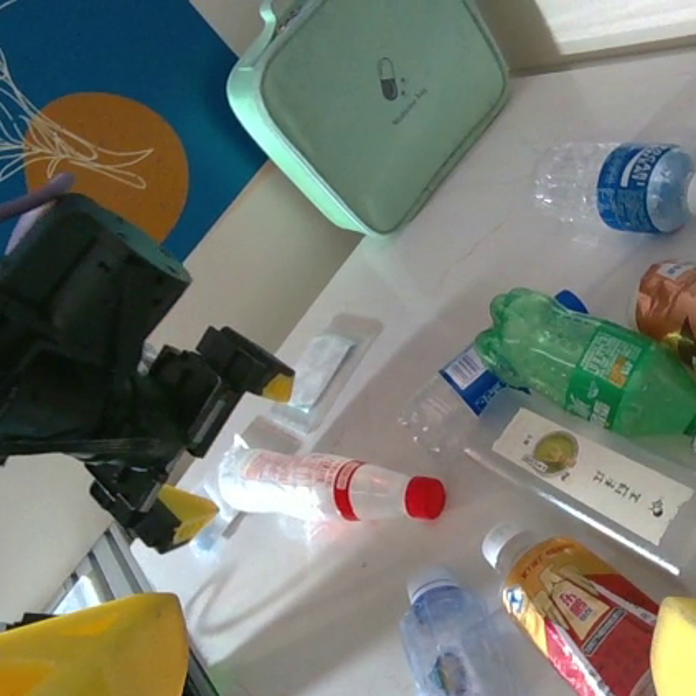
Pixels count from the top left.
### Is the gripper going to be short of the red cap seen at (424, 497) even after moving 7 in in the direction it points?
Yes.

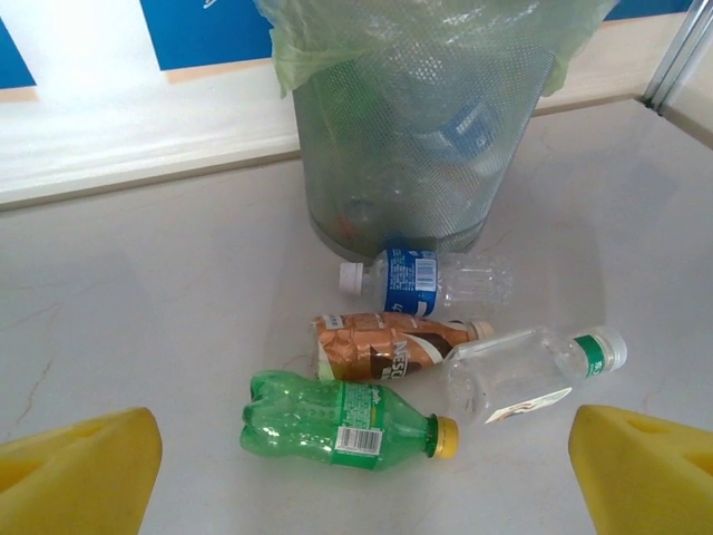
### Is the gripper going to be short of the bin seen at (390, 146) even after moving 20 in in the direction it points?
No.

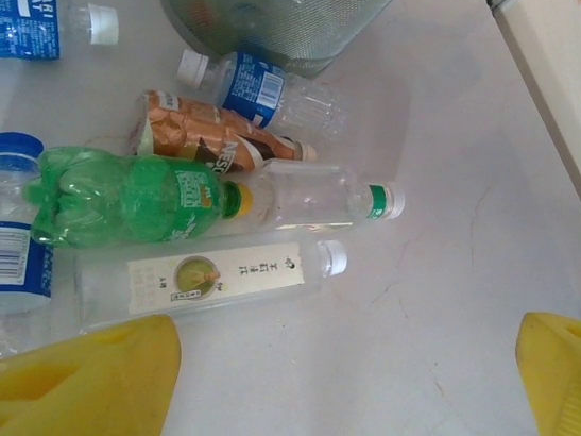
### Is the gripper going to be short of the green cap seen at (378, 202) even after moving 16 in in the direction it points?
No.

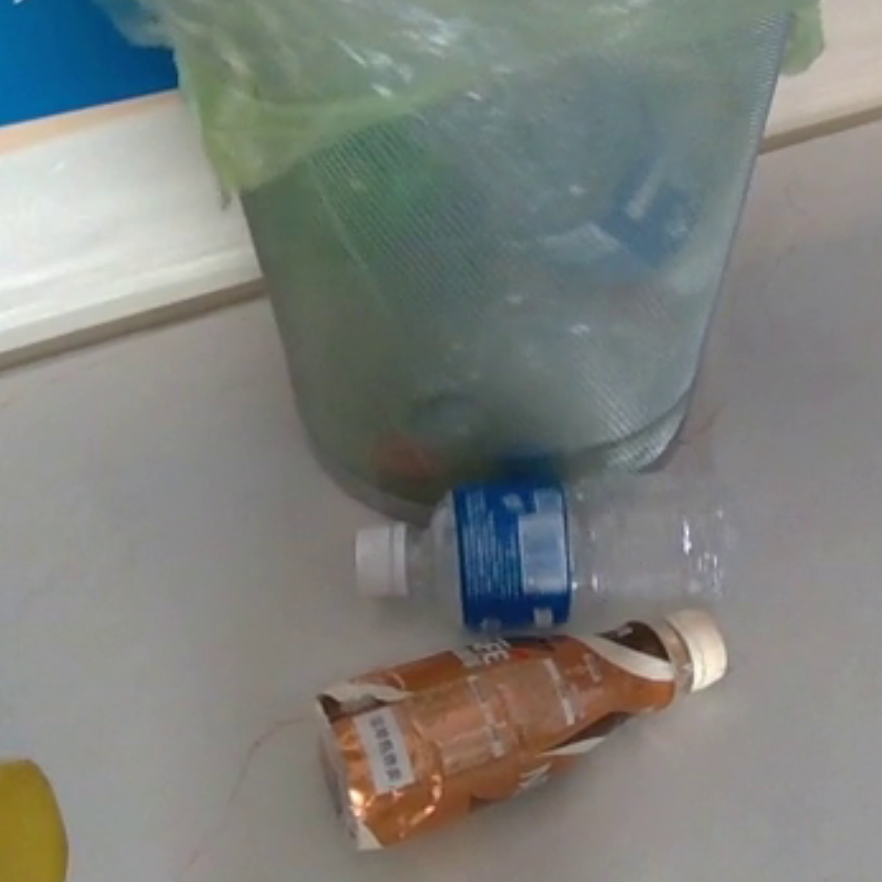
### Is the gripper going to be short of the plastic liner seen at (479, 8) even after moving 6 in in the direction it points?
Yes.

